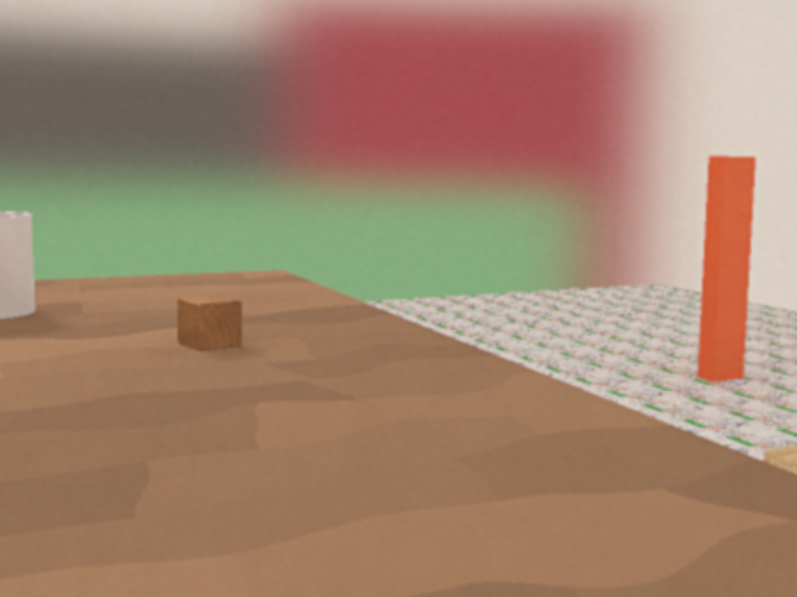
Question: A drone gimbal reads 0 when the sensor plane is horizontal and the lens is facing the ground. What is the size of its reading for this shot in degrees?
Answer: 81 degrees.

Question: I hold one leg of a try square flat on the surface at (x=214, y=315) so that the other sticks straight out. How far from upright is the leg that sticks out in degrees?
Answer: 90 degrees.

